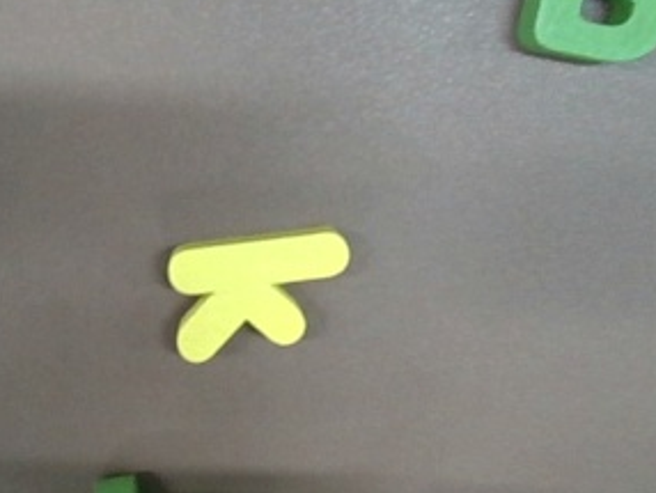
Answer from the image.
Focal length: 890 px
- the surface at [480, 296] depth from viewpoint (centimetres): 18.0
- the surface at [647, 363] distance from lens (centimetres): 18.8
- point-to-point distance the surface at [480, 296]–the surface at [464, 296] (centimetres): 0.3
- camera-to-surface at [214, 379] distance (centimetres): 17.5
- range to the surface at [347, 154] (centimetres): 17.0
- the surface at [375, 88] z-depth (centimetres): 16.9
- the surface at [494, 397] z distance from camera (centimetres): 18.4
